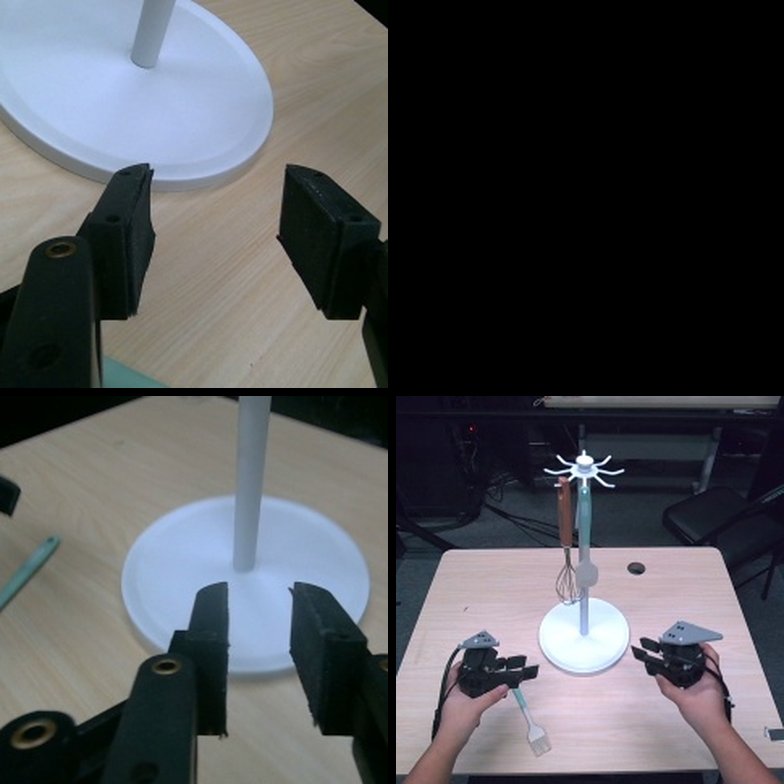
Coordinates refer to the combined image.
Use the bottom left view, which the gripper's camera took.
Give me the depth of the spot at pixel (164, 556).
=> Approximately 31.7 centimetres.
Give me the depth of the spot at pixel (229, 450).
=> Approximately 46.5 centimetres.
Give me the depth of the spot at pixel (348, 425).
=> Approximately 187.2 centimetres.
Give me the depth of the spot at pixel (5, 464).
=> Approximately 47.8 centimetres.
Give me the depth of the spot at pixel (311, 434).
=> Approximately 48.1 centimetres.
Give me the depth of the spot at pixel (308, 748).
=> Approximately 20.6 centimetres.
